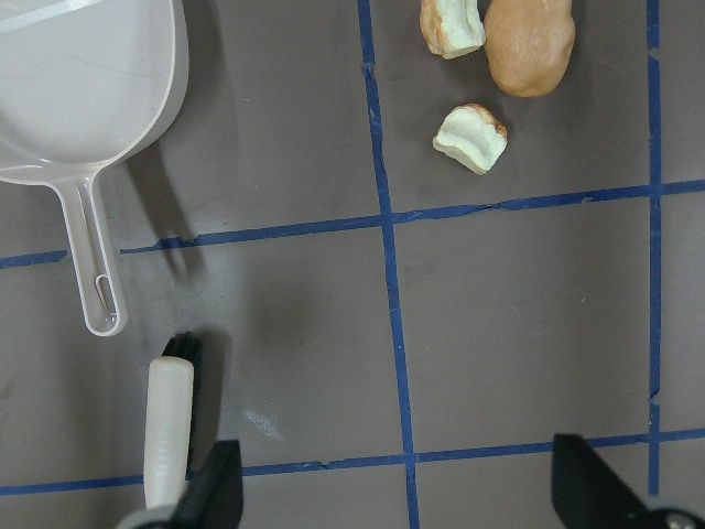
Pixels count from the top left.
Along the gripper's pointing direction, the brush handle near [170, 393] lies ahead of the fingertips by 27 centimetres.
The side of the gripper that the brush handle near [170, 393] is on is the left.
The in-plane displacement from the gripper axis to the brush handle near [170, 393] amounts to 17 centimetres left and 8 centimetres down.
